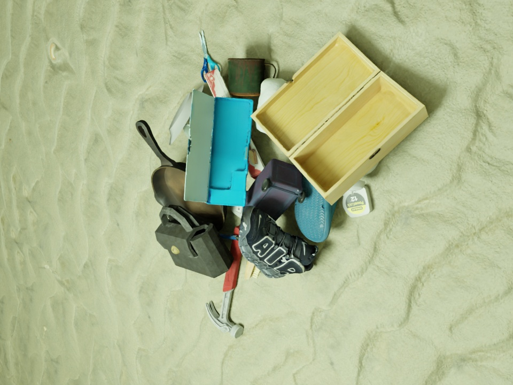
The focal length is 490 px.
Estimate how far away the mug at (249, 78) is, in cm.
112.6
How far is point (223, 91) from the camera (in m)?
1.156
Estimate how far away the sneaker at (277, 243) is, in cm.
110.0
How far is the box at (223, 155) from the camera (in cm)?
109.6
